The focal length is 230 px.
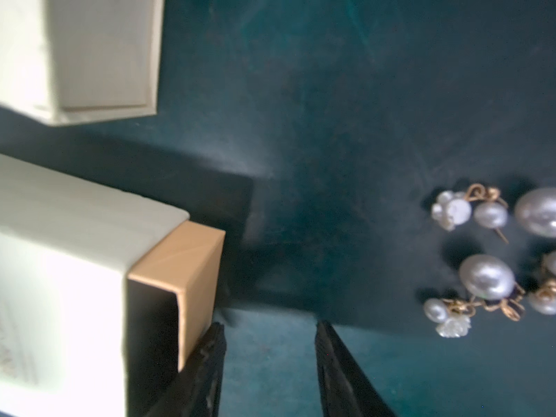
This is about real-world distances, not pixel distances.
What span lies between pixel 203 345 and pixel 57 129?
0.096 m

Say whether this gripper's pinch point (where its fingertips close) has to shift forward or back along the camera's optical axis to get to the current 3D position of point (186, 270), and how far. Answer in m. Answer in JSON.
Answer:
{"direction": "back", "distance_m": 0.026}

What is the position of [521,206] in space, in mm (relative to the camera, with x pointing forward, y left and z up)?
(81, -77, 1)

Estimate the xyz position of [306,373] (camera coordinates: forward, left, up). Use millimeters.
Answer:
(119, -14, -77)

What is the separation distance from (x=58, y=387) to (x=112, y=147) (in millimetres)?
86

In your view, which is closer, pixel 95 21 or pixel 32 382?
pixel 95 21

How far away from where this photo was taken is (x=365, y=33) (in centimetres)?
6.9

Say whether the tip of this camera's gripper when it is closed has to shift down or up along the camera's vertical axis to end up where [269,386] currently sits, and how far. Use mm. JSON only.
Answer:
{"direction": "down", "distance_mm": 38}

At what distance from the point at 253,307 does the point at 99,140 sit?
91 millimetres

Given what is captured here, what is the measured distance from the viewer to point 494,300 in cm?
9.6

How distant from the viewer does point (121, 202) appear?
0.085 meters

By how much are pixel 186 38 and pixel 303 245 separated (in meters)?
0.079

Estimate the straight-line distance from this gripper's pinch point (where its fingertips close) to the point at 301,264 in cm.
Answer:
3.2

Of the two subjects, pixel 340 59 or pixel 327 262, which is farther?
pixel 327 262

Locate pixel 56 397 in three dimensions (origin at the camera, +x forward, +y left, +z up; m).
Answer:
(0.083, 0.085, -0.067)

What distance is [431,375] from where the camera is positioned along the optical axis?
0.112 metres

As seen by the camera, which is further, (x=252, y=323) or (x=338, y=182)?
(x=252, y=323)

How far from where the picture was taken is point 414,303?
0.100 metres

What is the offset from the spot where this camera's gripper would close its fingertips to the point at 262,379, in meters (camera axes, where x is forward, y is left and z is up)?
(0.028, 0.002, -0.034)

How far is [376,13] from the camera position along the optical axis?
6.7 cm

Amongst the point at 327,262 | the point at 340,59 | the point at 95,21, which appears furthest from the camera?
the point at 327,262

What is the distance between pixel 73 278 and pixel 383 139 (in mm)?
102

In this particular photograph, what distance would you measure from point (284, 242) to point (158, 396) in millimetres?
82

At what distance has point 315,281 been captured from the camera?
0.327 feet

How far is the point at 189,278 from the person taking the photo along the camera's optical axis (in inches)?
2.64

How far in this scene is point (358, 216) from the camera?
0.089 m

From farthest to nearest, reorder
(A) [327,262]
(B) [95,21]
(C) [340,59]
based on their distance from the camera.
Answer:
(A) [327,262] > (C) [340,59] > (B) [95,21]
